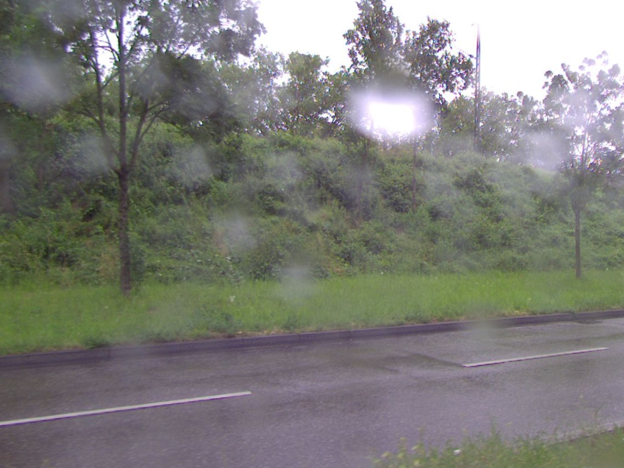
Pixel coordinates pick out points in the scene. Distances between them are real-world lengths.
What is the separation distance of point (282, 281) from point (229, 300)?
3.59m

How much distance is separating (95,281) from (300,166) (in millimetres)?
11925

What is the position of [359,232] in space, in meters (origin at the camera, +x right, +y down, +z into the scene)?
(1.71, -0.04, 20.08)

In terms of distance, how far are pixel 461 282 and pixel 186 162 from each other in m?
11.2

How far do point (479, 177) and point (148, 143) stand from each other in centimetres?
1596

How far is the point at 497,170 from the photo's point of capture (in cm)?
3137

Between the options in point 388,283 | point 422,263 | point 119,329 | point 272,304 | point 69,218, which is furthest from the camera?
point 422,263

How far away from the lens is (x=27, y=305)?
37.1ft

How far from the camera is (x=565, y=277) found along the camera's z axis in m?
18.7

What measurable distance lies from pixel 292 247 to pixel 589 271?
11.7m

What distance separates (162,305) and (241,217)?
318 inches

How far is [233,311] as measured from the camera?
10502 mm

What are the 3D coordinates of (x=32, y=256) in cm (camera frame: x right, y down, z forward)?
(-688, 52, 1484)

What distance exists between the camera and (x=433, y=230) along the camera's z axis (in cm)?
2153

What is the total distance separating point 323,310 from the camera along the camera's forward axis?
10.8 meters

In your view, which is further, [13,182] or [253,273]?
[13,182]

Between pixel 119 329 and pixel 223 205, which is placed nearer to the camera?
pixel 119 329

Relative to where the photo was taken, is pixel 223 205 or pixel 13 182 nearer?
pixel 13 182

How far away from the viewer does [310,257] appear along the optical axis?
1713 cm

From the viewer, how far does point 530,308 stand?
1260 cm

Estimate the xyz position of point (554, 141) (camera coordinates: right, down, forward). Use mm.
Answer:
(8659, -3175, 19591)

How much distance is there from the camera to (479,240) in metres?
22.8

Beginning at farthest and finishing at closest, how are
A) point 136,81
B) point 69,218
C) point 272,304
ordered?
1. point 69,218
2. point 272,304
3. point 136,81
